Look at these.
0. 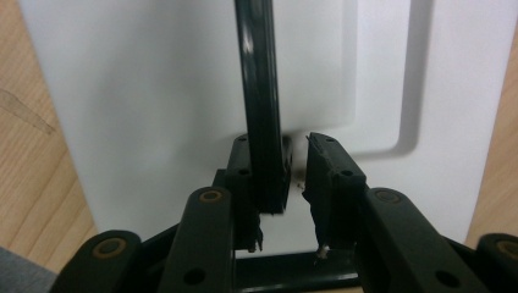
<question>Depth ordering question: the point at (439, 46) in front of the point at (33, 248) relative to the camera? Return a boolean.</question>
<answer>True</answer>
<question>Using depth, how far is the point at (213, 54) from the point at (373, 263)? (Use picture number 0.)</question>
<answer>8.6 centimeters</answer>
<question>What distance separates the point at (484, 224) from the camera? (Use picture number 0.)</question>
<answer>It's roughly 15.4 centimeters from the lens.</answer>
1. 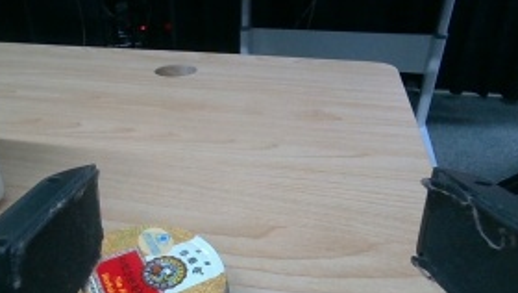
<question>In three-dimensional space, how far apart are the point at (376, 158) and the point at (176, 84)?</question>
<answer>Around 22.7 centimeters.</answer>
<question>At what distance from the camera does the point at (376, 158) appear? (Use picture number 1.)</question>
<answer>29.8 centimeters or so.</answer>
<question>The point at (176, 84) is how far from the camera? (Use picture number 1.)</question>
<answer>Around 42.7 centimeters.</answer>
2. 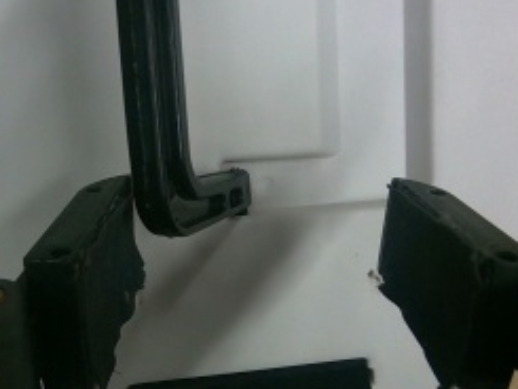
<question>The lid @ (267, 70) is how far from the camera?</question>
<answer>The lid @ (267, 70) sits about 12.4 centimeters away.</answer>
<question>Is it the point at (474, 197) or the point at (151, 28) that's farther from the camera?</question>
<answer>The point at (474, 197), by depth.</answer>
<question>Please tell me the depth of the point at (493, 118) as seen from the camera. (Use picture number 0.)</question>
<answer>Its depth is about 10.6 centimeters.</answer>
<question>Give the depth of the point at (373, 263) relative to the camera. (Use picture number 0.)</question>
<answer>Its depth is about 6.7 centimeters.</answer>
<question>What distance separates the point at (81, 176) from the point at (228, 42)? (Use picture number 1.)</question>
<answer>Roughly 195.3 centimeters in a straight line.</answer>
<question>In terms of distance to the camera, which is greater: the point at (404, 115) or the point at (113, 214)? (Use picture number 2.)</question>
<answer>the point at (404, 115)</answer>
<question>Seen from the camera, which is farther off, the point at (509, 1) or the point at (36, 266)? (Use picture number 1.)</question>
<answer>My answer is the point at (509, 1).</answer>
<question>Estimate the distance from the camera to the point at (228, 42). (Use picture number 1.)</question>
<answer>It's 196.8 centimeters away.</answer>
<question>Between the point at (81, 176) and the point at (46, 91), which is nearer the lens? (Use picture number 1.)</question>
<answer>It looks like the point at (81, 176) is nearer.</answer>
